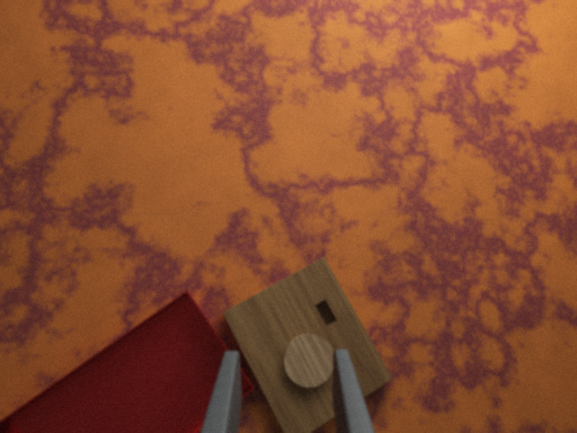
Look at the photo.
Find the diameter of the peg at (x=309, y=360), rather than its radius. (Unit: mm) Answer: 45
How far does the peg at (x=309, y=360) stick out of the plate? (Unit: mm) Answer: 7
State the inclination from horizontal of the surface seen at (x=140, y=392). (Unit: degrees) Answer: 0
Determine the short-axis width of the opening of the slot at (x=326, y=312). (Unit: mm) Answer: 12
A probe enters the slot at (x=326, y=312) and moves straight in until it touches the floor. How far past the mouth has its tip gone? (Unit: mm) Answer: 10
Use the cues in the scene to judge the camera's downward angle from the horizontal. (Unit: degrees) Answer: 74
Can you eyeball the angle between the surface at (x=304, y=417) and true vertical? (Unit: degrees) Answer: 90
